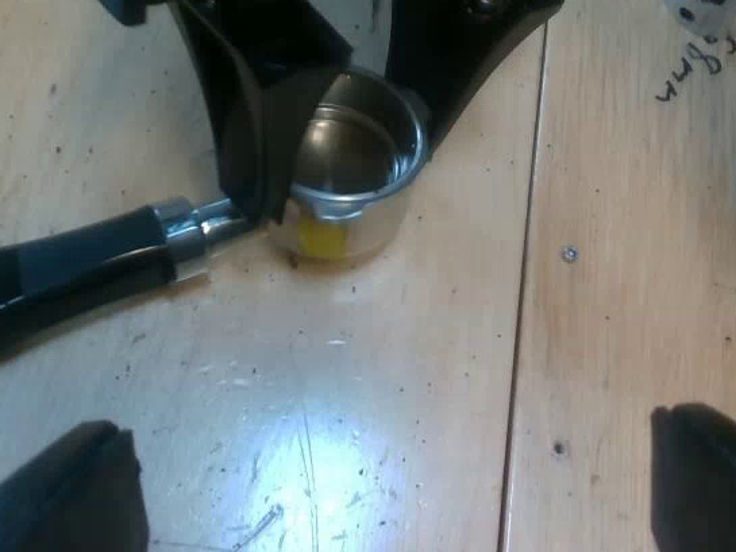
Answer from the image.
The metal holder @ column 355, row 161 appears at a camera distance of 27.7 centimeters.
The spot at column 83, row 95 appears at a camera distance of 29.4 centimeters.
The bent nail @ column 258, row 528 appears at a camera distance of 24.8 centimeters.
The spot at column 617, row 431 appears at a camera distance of 27.5 centimeters.
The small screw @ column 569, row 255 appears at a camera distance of 29.7 centimeters.
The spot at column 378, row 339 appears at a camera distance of 27.5 centimeters.
